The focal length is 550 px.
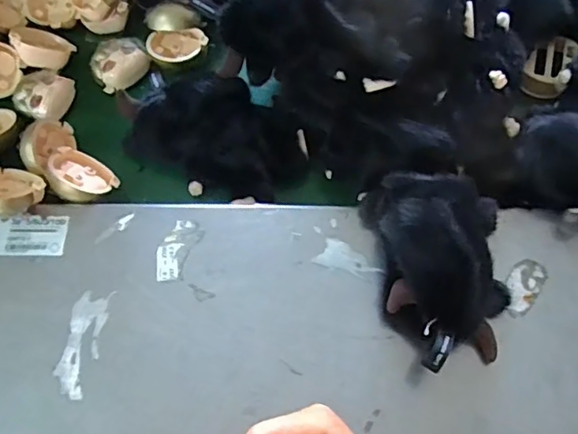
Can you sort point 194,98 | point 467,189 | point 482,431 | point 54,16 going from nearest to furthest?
point 482,431, point 467,189, point 194,98, point 54,16

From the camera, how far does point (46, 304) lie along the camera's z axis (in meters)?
0.375

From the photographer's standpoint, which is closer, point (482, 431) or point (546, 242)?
point (482, 431)

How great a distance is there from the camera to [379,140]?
39.8cm

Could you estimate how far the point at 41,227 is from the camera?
0.400m

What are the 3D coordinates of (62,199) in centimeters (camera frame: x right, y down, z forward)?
(-16.8, -1.3, 41.0)

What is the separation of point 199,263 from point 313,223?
86 millimetres

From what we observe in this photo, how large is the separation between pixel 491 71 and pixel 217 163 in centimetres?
21.0

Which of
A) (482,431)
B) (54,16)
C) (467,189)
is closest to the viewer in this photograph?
(482,431)

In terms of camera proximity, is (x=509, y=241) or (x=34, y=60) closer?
(x=509, y=241)

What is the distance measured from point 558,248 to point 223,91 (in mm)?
274

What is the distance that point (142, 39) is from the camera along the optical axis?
480 millimetres

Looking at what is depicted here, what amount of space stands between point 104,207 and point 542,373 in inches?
12.64

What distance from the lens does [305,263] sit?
15.11 inches

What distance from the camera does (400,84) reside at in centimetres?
39.9

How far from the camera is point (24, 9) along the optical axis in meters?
0.505

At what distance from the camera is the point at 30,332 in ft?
1.210

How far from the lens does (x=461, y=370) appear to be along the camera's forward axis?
35.5 cm

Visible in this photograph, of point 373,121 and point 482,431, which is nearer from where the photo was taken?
point 482,431

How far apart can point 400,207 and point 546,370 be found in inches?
5.45

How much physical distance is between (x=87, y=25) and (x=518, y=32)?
1.208 ft

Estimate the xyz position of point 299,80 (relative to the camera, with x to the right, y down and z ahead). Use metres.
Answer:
(0.008, -0.104, 0.419)

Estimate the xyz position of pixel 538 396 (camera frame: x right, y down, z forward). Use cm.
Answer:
(15.5, 11.2, 34.5)
